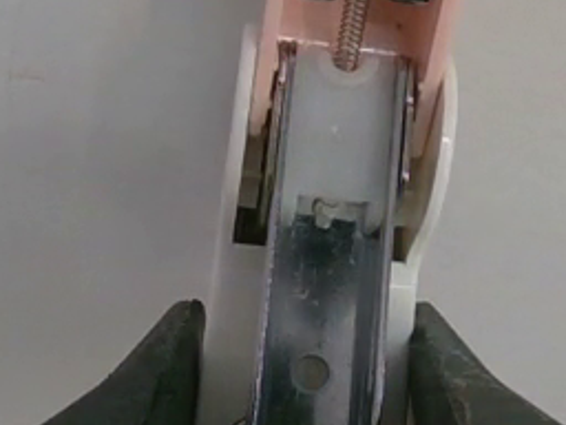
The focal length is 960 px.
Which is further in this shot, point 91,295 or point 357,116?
point 91,295

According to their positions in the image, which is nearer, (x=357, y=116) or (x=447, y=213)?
(x=357, y=116)

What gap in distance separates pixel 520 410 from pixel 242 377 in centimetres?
3.8

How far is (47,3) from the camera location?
0.144m

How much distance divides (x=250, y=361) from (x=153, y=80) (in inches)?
2.00

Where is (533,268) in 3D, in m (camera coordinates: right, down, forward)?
(0.043, 0.010, 0.161)

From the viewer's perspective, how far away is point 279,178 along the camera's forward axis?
118mm

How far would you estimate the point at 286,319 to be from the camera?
119mm

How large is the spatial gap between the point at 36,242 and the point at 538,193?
8.7cm

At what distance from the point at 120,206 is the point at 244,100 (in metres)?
0.049

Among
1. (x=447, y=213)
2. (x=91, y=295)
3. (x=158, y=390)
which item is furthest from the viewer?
(x=91, y=295)

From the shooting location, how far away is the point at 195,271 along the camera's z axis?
0.559 ft

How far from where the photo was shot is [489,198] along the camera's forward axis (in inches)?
6.05

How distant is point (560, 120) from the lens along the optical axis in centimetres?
14.4

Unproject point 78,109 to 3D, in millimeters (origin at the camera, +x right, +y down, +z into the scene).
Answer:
(-33, -16, 154)

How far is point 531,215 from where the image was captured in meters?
0.155

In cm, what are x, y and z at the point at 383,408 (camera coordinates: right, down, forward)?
(1.3, 2.5, 12.0)

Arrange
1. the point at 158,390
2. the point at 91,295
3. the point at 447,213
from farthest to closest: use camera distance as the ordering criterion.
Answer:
1. the point at 91,295
2. the point at 447,213
3. the point at 158,390

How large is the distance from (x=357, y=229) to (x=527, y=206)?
0.046 meters

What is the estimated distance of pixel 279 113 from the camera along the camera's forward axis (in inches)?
4.70

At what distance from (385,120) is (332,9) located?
15 millimetres

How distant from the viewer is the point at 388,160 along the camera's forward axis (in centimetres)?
11.8
